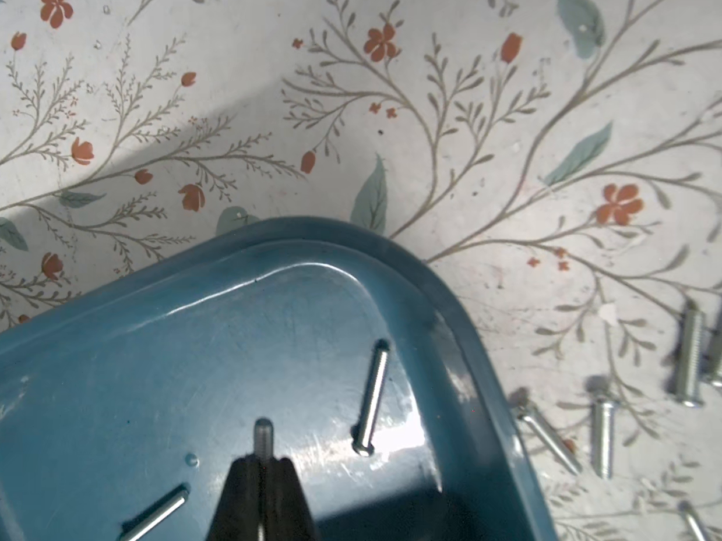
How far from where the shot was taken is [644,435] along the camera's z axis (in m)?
0.19

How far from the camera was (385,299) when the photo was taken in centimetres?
17.1

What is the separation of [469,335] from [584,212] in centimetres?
9.2

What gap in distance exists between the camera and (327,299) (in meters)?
0.17

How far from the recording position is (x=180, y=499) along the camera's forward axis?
0.18 meters

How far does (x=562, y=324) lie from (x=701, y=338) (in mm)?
45

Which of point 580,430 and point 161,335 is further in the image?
point 580,430

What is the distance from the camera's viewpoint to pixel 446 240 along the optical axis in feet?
0.57

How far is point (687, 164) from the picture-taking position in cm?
17.7

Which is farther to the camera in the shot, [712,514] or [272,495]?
[712,514]

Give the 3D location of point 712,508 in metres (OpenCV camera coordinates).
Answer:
(0.133, 0.087, 0.196)

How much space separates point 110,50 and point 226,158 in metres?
0.07

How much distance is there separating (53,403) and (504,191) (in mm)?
226

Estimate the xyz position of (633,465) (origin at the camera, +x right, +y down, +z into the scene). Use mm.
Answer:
(105, 73, 192)

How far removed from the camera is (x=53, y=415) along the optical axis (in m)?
0.17

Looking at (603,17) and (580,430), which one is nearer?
(603,17)

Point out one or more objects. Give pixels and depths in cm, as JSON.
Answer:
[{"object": "screws", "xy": [372, 398], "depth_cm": 17.8}, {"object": "mat", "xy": [148, 33], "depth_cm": 15.4}, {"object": "box", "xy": [98, 384], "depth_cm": 16.9}]

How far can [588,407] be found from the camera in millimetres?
187
